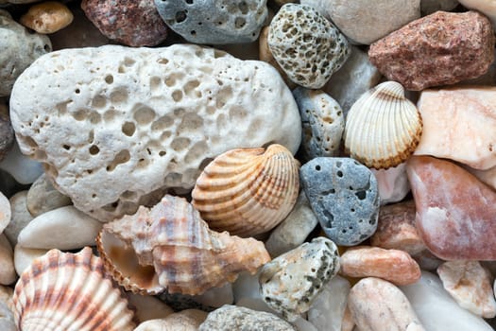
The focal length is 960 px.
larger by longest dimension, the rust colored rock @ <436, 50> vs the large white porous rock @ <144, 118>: large white porous rock
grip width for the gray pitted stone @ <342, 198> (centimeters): 2
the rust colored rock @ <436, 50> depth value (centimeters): 28
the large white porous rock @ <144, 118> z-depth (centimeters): 28
